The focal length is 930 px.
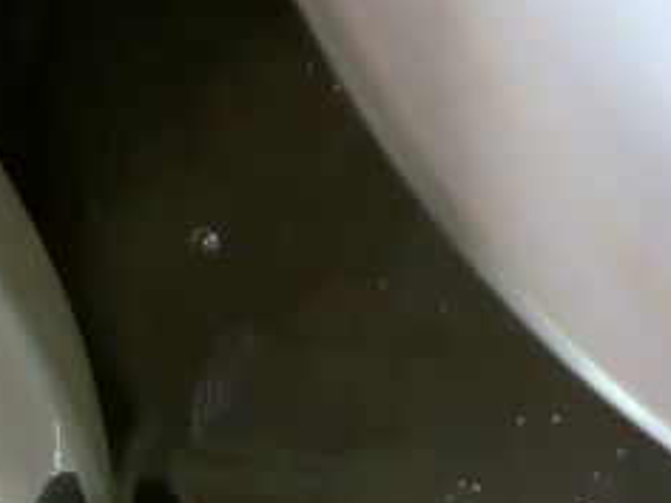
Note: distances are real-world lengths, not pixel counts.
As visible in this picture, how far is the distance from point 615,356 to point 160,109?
0.162 feet

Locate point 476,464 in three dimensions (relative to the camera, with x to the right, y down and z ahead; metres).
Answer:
(0.014, 0.023, 0.108)

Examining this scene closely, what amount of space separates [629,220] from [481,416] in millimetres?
27

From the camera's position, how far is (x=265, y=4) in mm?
73

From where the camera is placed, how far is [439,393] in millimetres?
101

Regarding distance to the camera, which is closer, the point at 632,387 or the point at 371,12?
the point at 371,12

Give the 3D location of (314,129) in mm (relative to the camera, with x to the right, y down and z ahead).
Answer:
(-2, -11, 81)

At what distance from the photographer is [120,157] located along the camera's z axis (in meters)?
0.082

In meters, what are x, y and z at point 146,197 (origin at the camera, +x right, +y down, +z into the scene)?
(-0.017, -0.005, 0.084)

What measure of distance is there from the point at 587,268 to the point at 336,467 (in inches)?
1.46

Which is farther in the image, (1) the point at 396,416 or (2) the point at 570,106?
(1) the point at 396,416

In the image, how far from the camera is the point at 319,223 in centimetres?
8.7

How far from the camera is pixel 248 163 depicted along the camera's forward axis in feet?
0.272

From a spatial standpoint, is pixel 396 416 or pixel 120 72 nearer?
pixel 120 72

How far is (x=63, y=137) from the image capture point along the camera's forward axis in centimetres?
8.0

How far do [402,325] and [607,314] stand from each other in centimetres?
1.8

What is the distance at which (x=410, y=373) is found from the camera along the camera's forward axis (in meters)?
0.099

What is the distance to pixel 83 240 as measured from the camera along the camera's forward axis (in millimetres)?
86

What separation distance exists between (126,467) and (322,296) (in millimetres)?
36

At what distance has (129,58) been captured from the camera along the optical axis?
76mm
